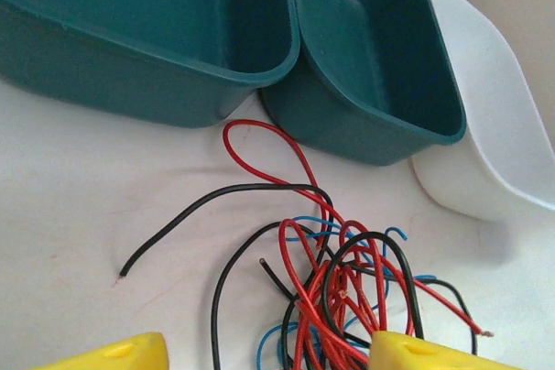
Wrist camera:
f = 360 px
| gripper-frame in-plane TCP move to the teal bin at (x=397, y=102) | right: 121 millimetres, up: 24 millimetres |
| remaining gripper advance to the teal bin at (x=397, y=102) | 276 millimetres |
